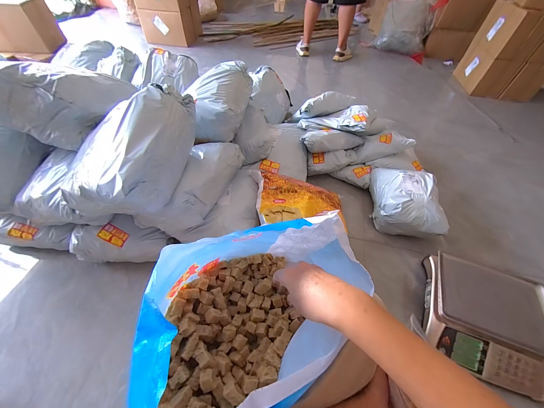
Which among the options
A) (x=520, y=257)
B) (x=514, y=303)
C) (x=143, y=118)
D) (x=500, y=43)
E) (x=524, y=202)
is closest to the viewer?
(x=143, y=118)

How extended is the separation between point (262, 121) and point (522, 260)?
120.9 cm

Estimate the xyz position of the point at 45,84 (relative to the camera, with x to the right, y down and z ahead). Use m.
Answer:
(-0.598, -0.315, 0.614)

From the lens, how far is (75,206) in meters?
0.637

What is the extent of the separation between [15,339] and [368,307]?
3.311ft

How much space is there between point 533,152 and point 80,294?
2.271 m

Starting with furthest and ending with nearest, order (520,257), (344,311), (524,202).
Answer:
(524,202) > (520,257) > (344,311)

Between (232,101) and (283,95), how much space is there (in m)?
0.598

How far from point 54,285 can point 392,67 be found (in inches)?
103.35

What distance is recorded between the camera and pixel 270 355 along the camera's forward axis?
1.190 feet

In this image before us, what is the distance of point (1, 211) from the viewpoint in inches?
28.19

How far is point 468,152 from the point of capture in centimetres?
151.8

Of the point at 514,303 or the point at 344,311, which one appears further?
the point at 514,303

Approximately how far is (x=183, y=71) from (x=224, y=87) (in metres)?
0.587

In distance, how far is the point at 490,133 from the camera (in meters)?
1.466

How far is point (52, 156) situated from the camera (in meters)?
0.747

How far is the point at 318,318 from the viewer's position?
10.02 inches

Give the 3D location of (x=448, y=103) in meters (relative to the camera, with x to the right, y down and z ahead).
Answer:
(1.393, -0.794, 1.835)

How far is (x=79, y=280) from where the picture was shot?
820 mm

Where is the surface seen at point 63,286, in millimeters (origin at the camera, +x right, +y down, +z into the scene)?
(-721, 286, 806)

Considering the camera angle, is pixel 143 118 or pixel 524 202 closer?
pixel 143 118

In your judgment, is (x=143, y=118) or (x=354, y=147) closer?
(x=143, y=118)

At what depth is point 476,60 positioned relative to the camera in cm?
174.9
